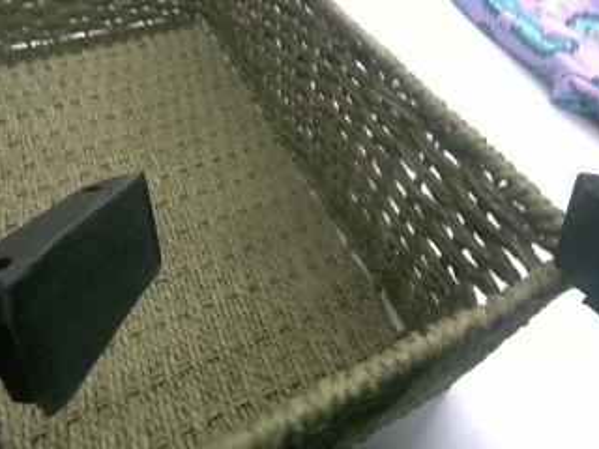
the spot at 163,227 to the basket at 457,141 straight line: 0.177 m
the spot at 163,227 depth (from camera): 0.243 m
camera range to the basket at 457,141: 0.124 m
